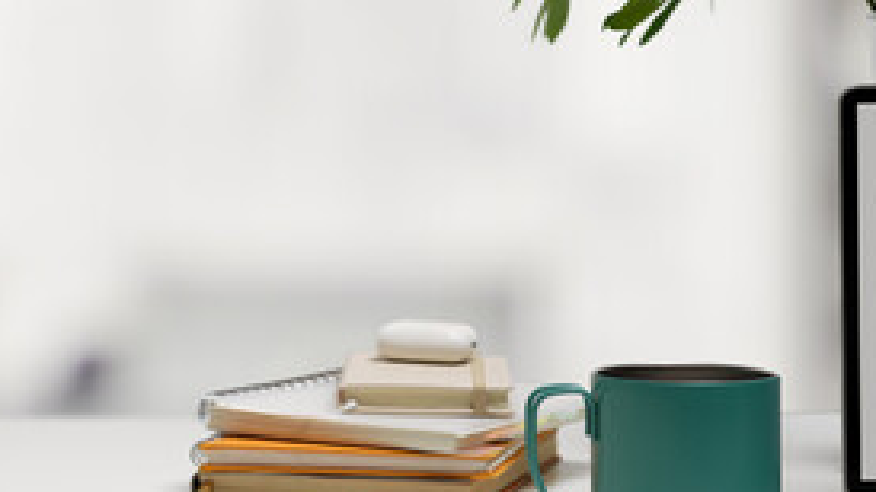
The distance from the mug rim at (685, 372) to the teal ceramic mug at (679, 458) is 0.1 m.
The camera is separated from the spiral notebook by 1.5 m.
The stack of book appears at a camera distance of 1.5 m.
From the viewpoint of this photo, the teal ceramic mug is 1.3 m away.
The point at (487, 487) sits 1.5 m from the camera.
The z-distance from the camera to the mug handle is 1.4 m.
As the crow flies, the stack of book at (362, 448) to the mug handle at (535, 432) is 0.1 m.
